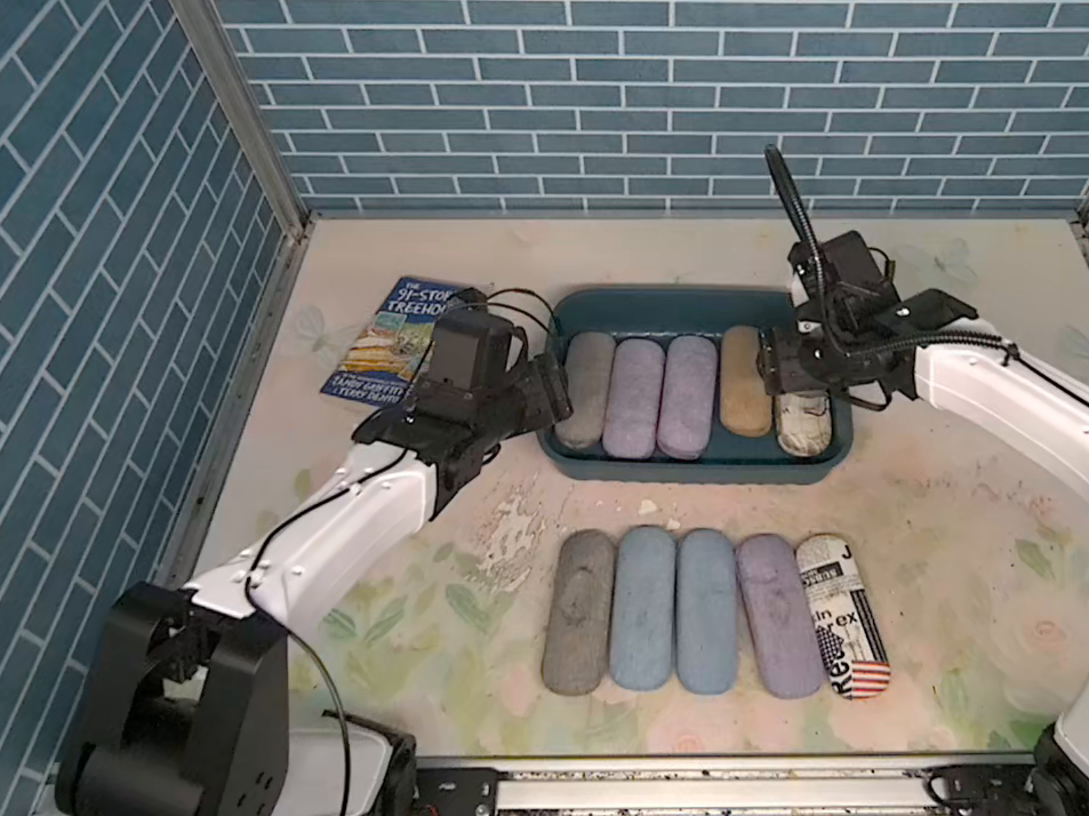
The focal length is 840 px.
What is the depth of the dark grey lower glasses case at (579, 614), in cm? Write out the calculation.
Edges: (571, 698), (587, 529)
True span ~ 16.2 cm
Span in the image = sqrt((587 - 571)**2 + (698 - 529)**2) = 170 px
Distance from the camera = focal length * true span / span in the image = 840 * 16.2 / 170 = 80.0 cm
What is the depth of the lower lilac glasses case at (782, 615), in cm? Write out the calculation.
Edges: (768, 531), (795, 699)
True span ~ 16.3 cm
Span in the image = sqrt((795 - 768)**2 + (699 - 531)**2) = 170 px
Distance from the camera = focal length * true span / span in the image = 840 * 16.3 / 170 = 80.5 cm
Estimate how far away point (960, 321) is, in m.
0.64
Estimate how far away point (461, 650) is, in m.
0.85
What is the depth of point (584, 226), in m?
1.27
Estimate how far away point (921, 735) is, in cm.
80.1
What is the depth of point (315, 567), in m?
0.49
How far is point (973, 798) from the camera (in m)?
0.76
